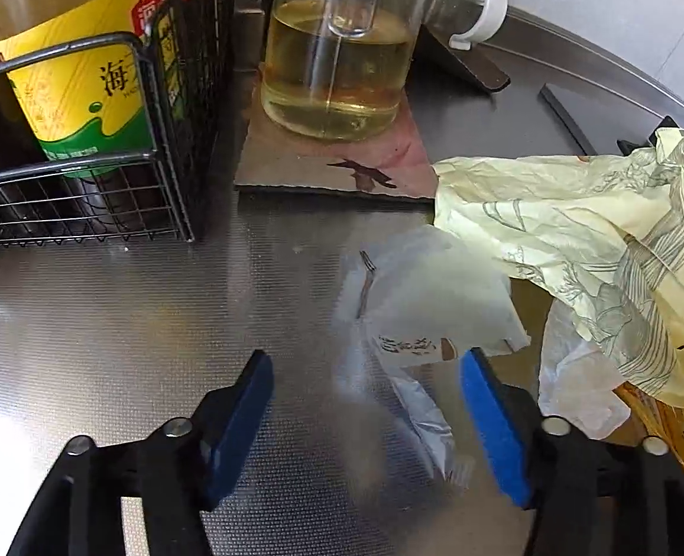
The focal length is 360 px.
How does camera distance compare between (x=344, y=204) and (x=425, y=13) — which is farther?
(x=425, y=13)

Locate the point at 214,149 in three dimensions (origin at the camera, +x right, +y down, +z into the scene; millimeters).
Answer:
(-68, -66, 174)

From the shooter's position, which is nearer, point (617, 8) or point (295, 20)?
point (295, 20)

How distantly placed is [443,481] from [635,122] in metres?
0.474

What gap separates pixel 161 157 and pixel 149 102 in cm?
2.2

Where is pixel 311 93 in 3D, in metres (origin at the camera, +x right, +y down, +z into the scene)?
(-0.016, -0.090, 0.162)

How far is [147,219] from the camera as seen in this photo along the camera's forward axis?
13.8 cm

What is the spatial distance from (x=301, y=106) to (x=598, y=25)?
0.447 metres

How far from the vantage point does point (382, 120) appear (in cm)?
18.8

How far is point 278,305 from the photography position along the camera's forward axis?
14.2 centimetres

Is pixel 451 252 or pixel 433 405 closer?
pixel 433 405

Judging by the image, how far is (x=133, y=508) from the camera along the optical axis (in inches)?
3.68

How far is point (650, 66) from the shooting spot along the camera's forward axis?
338mm

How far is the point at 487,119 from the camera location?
236 millimetres

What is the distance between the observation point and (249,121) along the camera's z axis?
18.3cm

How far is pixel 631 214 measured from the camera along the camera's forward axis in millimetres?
73

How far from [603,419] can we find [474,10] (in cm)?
27.5

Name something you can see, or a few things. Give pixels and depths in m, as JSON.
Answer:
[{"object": "steel counter", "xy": [74, 332], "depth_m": 0.119}]
